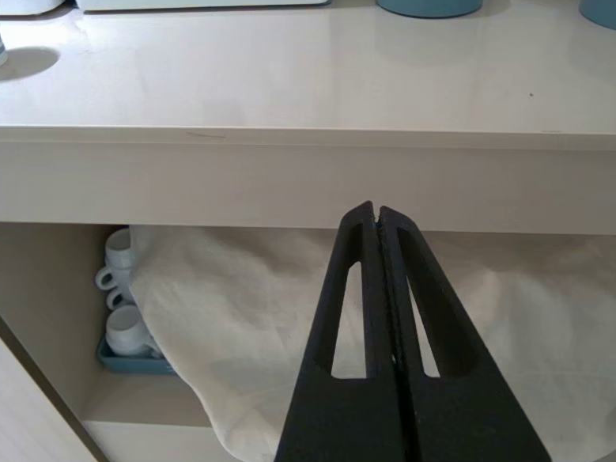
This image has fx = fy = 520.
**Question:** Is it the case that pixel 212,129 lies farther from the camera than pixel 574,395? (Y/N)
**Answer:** N

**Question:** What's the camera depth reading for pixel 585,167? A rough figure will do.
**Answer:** 38 cm

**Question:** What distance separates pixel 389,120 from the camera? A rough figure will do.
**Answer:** 39 cm

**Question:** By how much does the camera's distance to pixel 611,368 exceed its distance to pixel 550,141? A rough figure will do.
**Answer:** 31 cm

